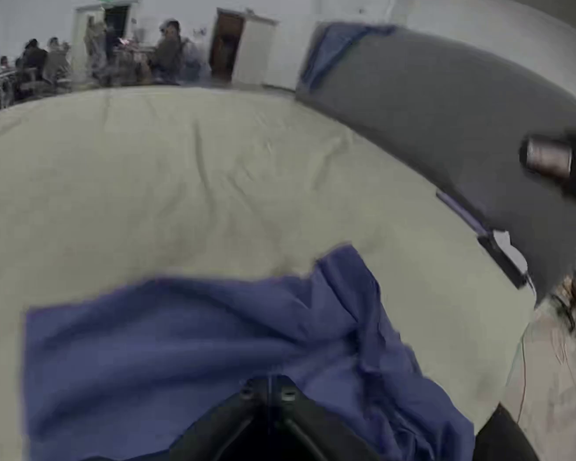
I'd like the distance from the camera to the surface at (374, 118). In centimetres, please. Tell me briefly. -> Depth: 88.5 cm.
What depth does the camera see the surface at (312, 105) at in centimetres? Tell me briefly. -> Around 119.3 cm.
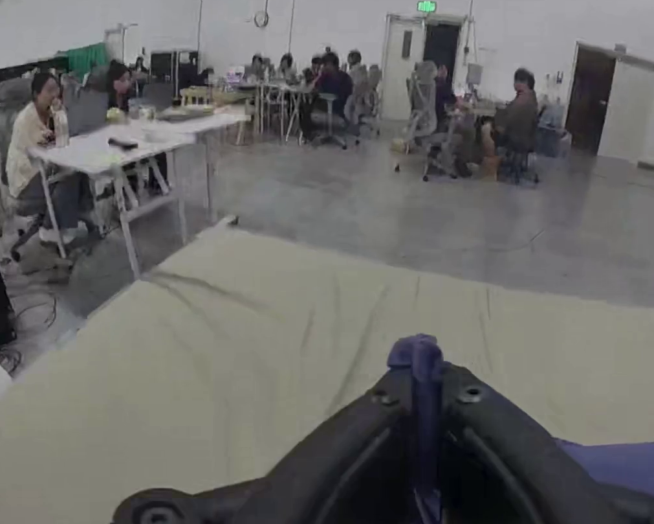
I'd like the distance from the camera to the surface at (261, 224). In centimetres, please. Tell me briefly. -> Depth: 270.0 cm.
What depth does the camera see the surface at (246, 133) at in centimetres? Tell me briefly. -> Around 487.3 cm.
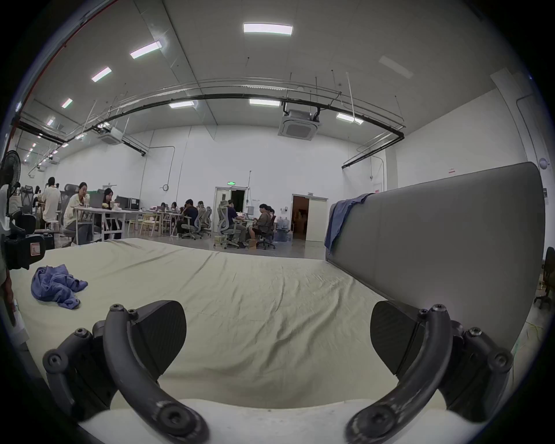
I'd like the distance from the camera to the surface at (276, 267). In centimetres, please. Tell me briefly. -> Depth: 107.2 cm.
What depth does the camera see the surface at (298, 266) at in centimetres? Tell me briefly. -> Around 113.8 cm.
